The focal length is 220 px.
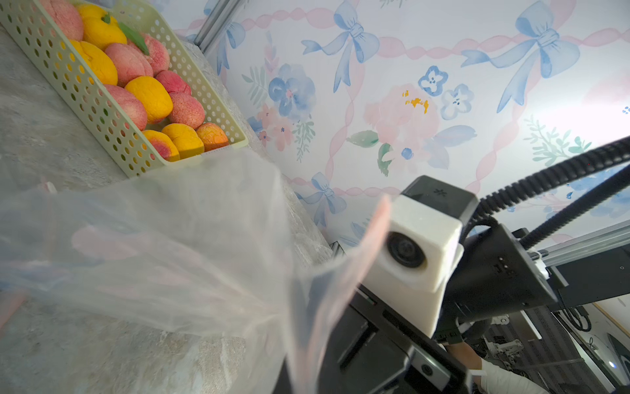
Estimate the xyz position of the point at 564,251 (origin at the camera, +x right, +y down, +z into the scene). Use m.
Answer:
(0.641, 0.120, 0.556)

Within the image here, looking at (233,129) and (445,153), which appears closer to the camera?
(233,129)

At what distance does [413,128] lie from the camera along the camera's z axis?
22.95 inches

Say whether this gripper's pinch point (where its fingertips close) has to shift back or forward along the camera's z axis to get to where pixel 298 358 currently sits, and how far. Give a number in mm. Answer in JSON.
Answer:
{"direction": "back", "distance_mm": 25}

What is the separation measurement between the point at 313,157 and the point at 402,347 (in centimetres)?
60.1

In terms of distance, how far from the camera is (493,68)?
0.499 m

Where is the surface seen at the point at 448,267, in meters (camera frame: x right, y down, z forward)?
(0.060, 0.028, 0.096)

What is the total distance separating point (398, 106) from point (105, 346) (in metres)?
0.674

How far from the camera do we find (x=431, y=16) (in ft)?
1.661

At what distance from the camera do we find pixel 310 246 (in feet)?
2.004

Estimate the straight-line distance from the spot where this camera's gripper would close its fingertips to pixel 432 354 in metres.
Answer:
0.087

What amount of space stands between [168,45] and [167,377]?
52.0cm

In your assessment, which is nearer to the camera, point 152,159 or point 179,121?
point 152,159

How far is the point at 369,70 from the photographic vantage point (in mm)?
573

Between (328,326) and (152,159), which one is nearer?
(328,326)

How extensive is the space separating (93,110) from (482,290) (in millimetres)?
462

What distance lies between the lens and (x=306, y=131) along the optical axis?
669mm

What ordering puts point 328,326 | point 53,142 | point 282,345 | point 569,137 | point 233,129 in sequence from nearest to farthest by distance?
point 328,326
point 53,142
point 282,345
point 233,129
point 569,137

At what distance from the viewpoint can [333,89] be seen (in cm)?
61.3

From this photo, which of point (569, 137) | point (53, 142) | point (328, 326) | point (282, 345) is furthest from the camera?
point (569, 137)

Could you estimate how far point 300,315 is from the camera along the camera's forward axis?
98mm

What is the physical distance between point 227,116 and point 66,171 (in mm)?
262

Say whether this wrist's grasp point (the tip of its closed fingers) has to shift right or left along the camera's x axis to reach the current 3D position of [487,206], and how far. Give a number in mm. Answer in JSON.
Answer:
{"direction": "right", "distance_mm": 100}

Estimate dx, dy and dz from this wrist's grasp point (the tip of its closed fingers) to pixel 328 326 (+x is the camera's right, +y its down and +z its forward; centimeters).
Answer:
(0.8, 0.2, 0.3)

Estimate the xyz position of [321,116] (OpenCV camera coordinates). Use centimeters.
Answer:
(3.1, -22.7, 64.4)

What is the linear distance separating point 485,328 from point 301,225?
46.4 centimetres

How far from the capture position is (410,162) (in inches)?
24.00
